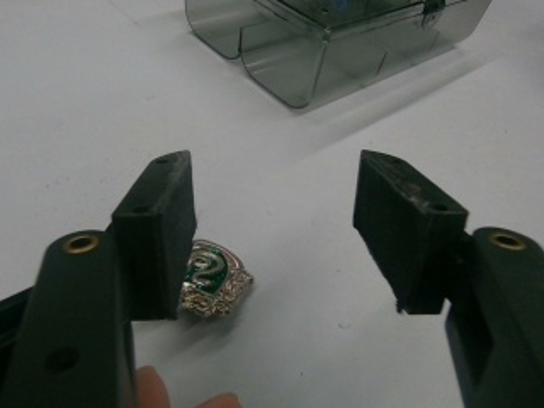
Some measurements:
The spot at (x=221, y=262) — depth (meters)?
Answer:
It's 0.132 m away.
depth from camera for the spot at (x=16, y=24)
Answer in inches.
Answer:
9.0 in from the camera.
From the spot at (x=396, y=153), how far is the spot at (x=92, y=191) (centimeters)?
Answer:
Somewhere around 15.2 cm.
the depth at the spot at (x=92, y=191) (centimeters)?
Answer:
15.2 cm.
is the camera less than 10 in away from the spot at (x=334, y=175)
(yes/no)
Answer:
Yes
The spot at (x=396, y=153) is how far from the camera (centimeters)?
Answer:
Depth: 20.1 cm.
